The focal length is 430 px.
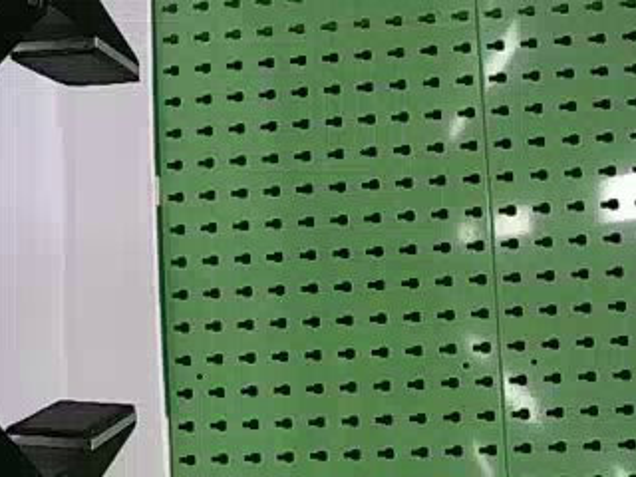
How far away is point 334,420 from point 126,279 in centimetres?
35.2

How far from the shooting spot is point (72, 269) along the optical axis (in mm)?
469

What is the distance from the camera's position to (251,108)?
659 mm

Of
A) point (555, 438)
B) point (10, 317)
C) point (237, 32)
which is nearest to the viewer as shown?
point (10, 317)

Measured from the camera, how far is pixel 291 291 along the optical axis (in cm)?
64.2

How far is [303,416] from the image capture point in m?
0.634

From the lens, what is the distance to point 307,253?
651 millimetres

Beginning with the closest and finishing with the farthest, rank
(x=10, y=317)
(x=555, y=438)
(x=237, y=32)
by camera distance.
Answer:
(x=10, y=317)
(x=555, y=438)
(x=237, y=32)

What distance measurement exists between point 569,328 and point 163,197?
631 millimetres

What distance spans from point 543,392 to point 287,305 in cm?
39.4

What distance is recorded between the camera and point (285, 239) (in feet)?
2.120

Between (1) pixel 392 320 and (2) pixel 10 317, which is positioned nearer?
(2) pixel 10 317

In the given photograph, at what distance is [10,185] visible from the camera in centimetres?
39.5

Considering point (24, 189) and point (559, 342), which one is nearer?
point (24, 189)

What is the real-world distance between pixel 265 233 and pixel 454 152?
305 millimetres

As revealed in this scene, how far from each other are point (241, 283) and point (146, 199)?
0.593ft

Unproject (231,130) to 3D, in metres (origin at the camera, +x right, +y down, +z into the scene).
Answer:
(-0.131, -0.166, 0.666)

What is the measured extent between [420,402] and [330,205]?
317 mm

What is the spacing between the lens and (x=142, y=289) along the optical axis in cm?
60.3

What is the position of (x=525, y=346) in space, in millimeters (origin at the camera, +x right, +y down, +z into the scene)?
(301, 157, 601)

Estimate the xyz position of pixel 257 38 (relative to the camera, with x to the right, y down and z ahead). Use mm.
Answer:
(-92, -305, 662)

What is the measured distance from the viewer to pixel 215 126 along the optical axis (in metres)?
0.664
